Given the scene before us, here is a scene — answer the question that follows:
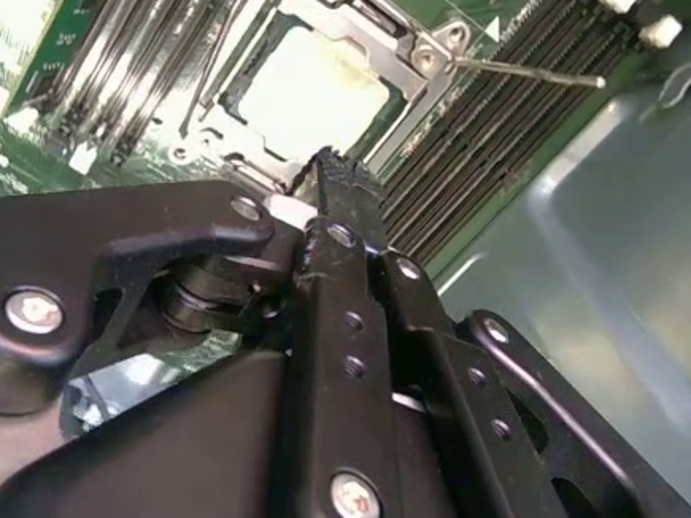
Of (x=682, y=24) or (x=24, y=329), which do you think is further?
(x=682, y=24)

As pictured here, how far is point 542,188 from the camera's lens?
251 millimetres

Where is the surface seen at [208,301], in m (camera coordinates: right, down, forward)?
(-0.024, 0.007, 0.108)

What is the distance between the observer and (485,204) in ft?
0.842

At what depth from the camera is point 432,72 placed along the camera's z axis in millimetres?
221

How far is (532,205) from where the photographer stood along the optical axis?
0.250 meters

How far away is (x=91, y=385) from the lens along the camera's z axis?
12.23 inches

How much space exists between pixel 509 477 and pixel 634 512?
2.8 cm

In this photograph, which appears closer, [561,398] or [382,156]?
[561,398]

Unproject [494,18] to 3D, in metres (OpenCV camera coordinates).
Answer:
(0.051, -0.083, 0.218)

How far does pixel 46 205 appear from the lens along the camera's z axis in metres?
0.083

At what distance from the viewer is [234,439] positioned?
7.2 cm

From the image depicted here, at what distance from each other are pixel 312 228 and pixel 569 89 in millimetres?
152

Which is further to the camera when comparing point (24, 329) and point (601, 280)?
point (601, 280)

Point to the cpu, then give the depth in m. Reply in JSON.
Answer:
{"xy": [316, 94], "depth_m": 0.219}

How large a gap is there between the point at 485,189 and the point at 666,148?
64 mm

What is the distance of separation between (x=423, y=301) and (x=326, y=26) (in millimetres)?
123

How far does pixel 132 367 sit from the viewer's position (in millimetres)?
309
